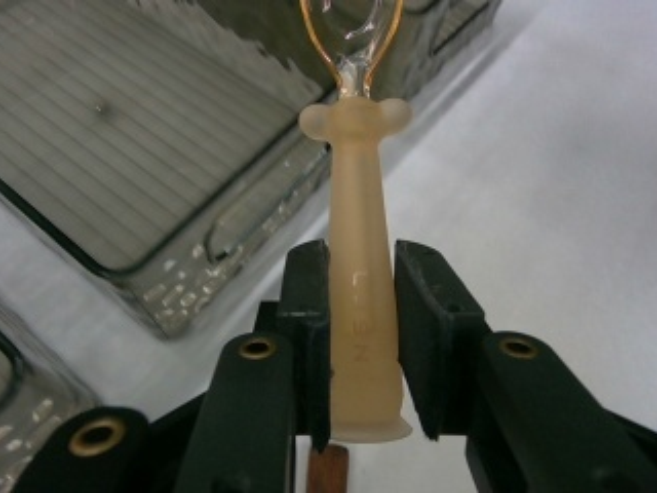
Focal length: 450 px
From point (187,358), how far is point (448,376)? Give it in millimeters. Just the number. 155
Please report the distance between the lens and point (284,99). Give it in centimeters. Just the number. 27
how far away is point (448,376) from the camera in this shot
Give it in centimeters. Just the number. 7
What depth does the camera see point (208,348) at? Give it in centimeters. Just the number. 20
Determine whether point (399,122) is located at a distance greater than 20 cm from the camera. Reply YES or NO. NO
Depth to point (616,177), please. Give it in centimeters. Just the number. 27
